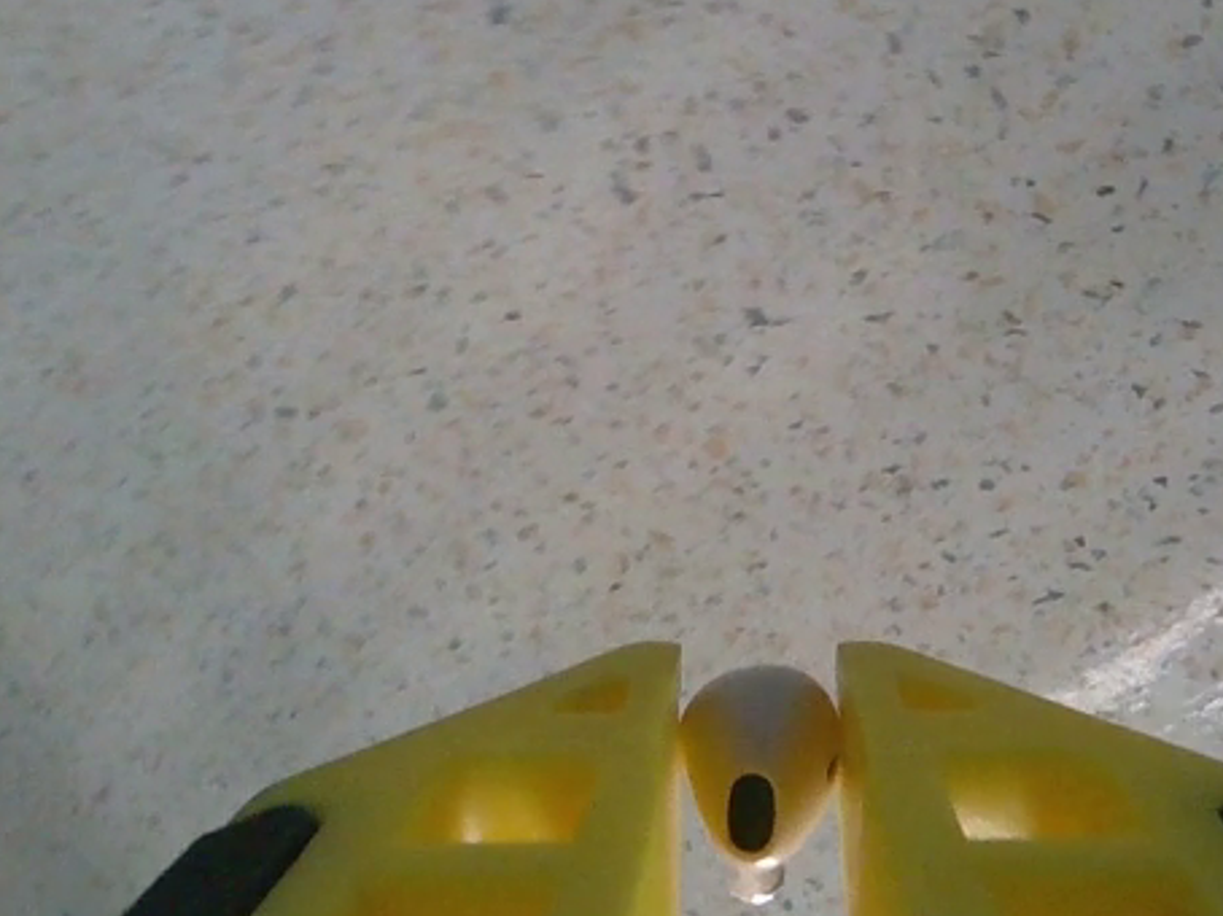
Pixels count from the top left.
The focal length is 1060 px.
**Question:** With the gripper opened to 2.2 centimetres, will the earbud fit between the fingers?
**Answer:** Yes

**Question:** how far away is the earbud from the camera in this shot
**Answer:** 8.1 centimetres

